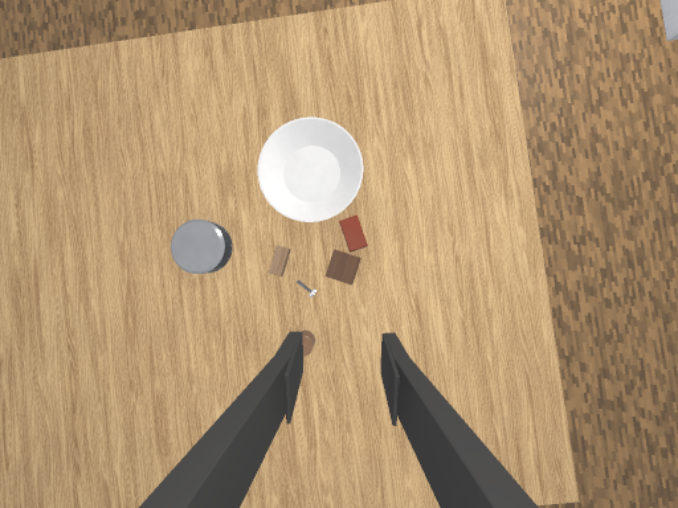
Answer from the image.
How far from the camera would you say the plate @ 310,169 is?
0.410 m
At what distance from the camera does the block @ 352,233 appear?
0.381 m
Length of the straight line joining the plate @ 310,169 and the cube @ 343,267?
0.174 m
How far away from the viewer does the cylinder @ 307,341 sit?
0.377 m
